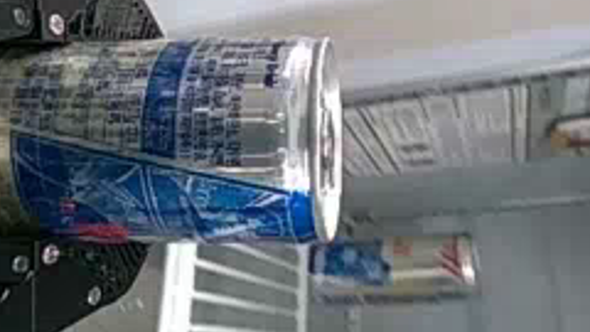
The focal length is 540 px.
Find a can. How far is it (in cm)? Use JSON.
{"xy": [124, 141], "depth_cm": 12.4}
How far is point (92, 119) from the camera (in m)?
0.125
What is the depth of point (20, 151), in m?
0.125
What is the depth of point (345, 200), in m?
0.524
